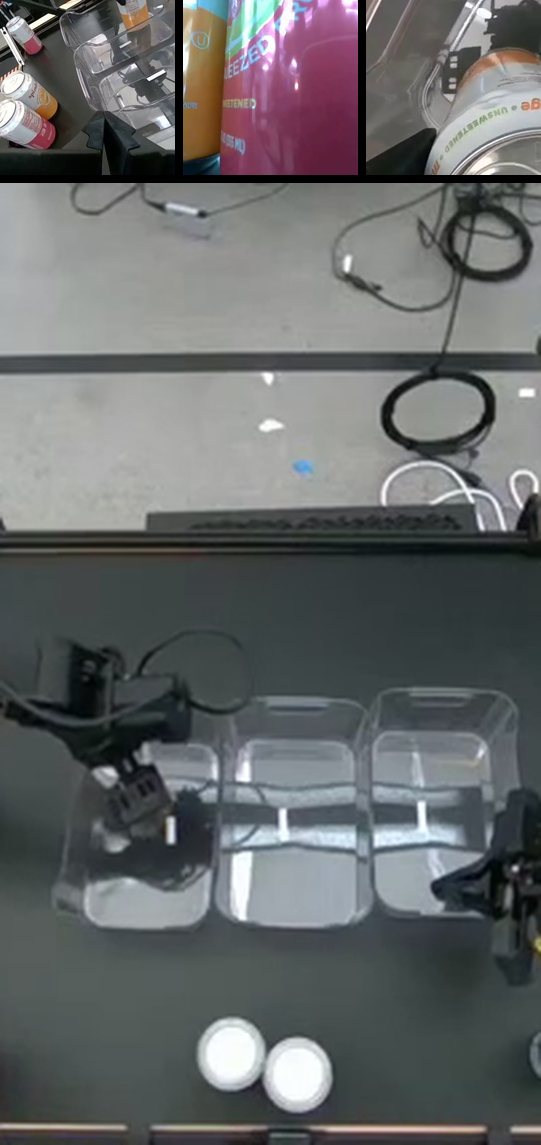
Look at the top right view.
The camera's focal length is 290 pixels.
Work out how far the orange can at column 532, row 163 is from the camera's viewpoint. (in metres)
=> 0.073 metres
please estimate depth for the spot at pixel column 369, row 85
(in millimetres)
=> 200 millimetres
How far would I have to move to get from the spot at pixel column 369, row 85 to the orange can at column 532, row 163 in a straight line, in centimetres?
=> 14.8 centimetres
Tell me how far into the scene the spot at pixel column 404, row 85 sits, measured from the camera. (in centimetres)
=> 19.6 centimetres
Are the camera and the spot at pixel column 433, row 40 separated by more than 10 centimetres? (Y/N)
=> Y
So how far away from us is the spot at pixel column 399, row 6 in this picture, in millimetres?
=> 186 millimetres
